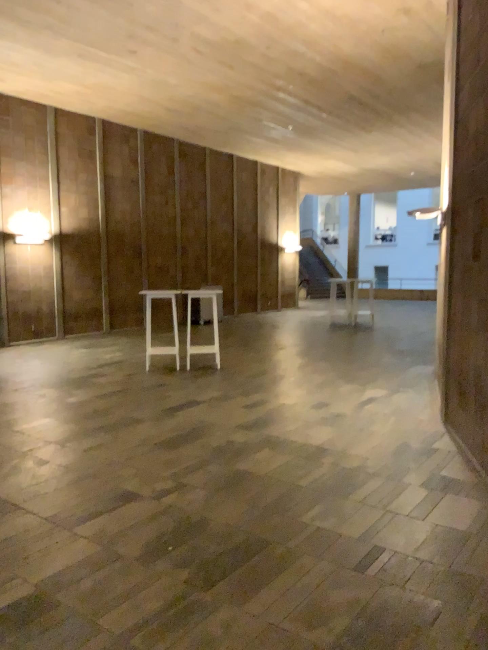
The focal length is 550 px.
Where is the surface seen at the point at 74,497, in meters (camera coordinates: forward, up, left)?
(3.64, -1.17, 1.14)

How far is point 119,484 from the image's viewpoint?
12.6 feet

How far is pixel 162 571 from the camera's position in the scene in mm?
2777

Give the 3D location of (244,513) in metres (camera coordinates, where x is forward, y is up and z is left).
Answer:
(3.41, -1.19, 0.01)

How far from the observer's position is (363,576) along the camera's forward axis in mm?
2727

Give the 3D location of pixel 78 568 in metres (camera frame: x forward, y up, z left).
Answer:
(2.80, -1.26, 0.85)

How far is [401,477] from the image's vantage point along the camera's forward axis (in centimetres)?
393

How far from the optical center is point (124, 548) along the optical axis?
2994 mm

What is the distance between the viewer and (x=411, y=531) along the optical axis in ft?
10.4

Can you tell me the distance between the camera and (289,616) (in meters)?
2.42

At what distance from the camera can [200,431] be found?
4984 mm

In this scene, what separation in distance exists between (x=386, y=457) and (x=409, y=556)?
1.44m

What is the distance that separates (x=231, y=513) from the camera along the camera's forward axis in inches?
134

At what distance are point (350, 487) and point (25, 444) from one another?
278 centimetres
